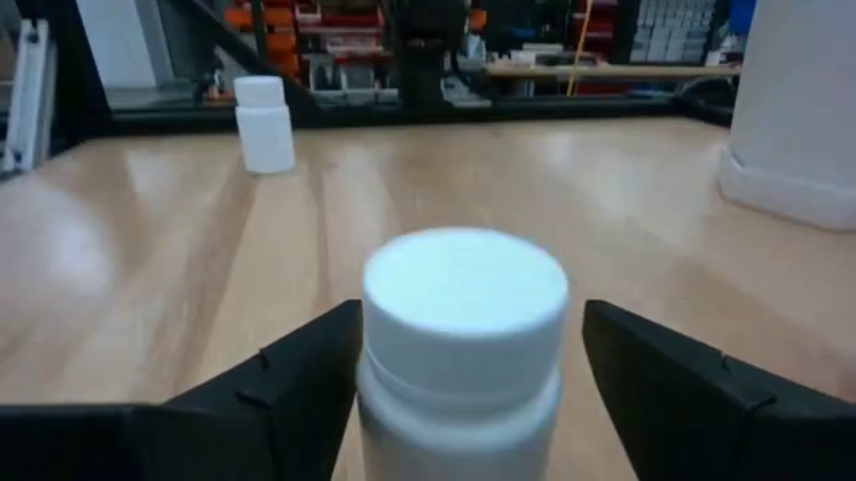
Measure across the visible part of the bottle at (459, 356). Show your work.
True size ≈ 3.3 cm
Edges: (364, 350), (559, 363)
Apparent size = √((559 − 364)² + (363 − 350)²) = 195 px
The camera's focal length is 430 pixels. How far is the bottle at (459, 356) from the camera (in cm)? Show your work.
Depth = focal length × true size ÷ apparent size = 430 × 3.3 ÷ 195 = 7.3 cm
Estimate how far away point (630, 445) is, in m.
0.09
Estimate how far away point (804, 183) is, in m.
0.27
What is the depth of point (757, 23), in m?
0.29
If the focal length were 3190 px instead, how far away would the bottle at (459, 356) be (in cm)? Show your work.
Depth = focal length × true size ÷ apparent size = 3190 × 3.3 ÷ 195 = 54.0 cm
